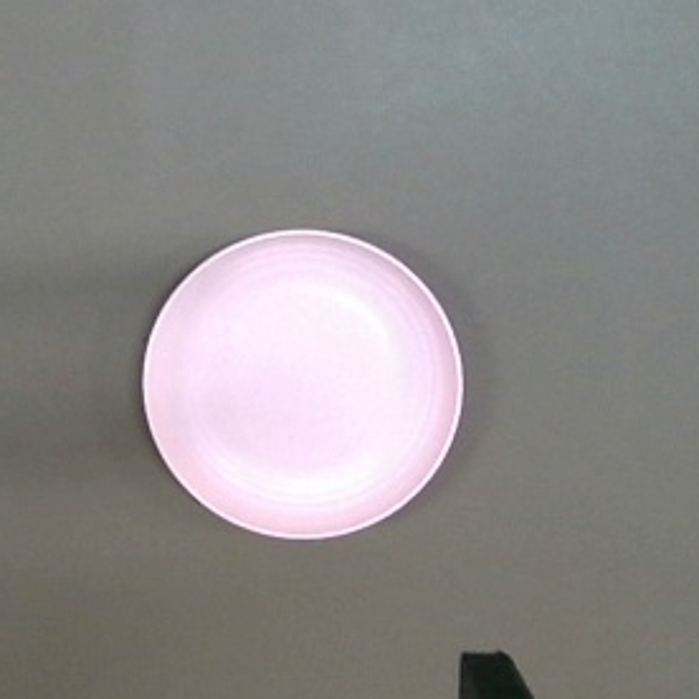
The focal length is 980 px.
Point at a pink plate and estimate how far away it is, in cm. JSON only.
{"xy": [305, 386], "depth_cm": 61.6}
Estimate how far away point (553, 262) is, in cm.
59.9
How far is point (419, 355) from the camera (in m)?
0.601
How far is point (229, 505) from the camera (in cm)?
62.7
